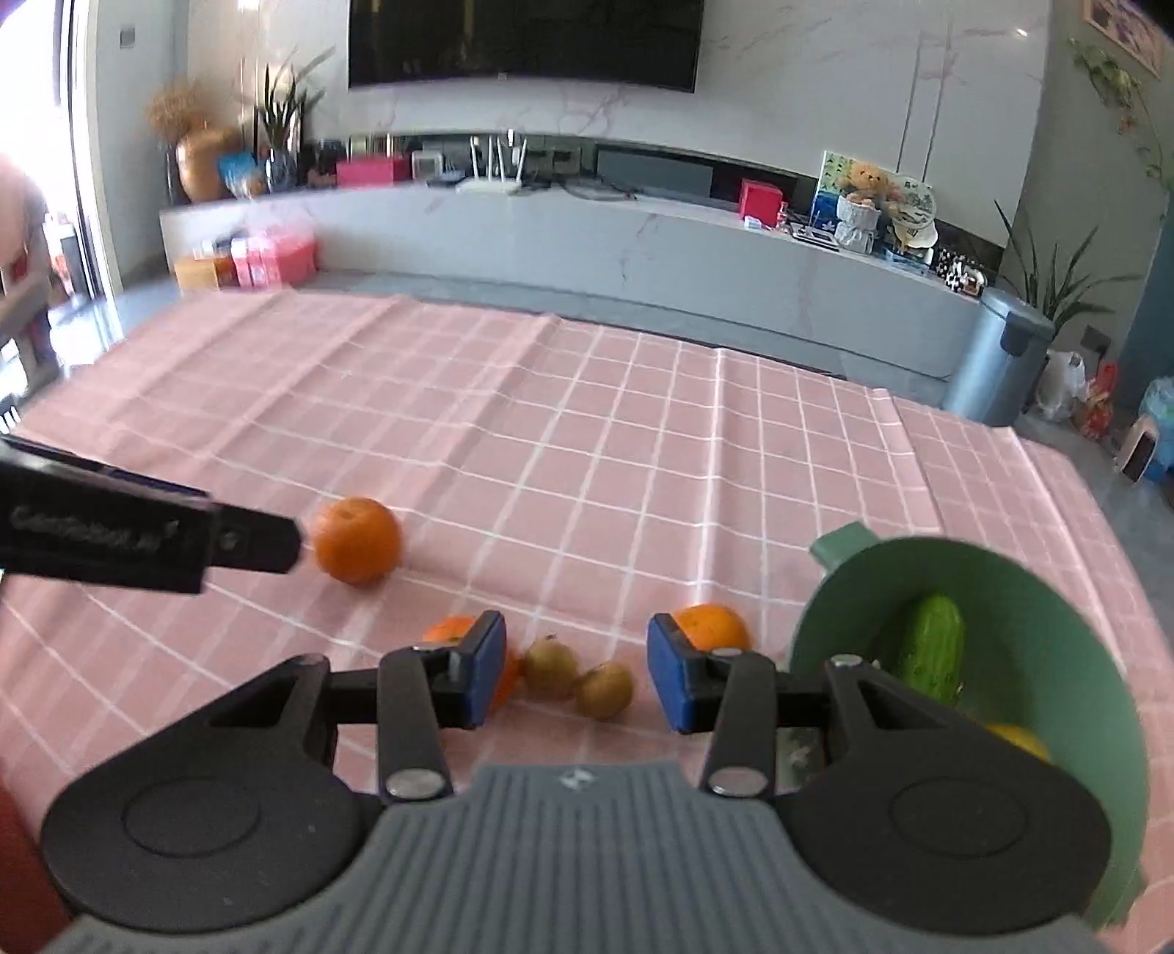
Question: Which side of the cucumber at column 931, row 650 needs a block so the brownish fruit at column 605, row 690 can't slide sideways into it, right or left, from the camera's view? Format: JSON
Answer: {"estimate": "left"}

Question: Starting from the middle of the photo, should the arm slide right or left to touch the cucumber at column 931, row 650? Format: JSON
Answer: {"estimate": "right"}

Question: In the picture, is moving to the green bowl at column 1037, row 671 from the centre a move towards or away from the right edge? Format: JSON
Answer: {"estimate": "towards"}

